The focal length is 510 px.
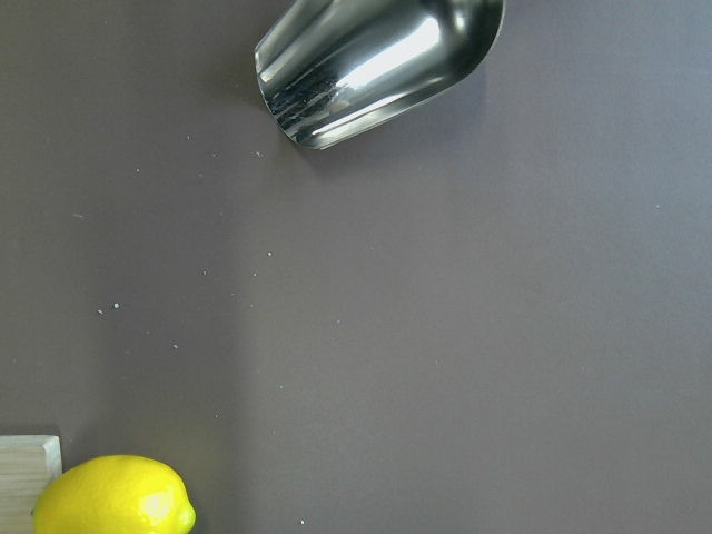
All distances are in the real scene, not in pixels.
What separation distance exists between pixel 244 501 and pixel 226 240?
0.573 feet

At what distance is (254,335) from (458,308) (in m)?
0.134

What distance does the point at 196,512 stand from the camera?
1.129 feet

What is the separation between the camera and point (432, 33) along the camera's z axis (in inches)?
11.44

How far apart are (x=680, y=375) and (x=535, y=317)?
108 millimetres

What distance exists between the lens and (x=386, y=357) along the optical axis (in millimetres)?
338

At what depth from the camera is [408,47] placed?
292mm

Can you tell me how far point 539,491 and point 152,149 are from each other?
33.9cm

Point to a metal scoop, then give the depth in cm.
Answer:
(373, 61), 29.3 cm

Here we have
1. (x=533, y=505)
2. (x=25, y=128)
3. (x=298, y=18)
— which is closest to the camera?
(x=298, y=18)

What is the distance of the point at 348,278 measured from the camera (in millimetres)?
332

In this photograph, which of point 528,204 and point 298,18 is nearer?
point 298,18

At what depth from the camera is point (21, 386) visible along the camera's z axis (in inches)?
13.08

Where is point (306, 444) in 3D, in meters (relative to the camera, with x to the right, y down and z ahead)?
(-0.034, 0.119, 0.342)

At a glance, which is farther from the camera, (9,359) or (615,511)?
(615,511)

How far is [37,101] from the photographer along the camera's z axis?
316mm

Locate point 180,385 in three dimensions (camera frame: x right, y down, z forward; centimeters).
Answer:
(-11.5, 7.8, 33.6)

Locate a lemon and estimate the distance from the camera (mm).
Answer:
(111,498), 287 mm

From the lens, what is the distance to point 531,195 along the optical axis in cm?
33.1
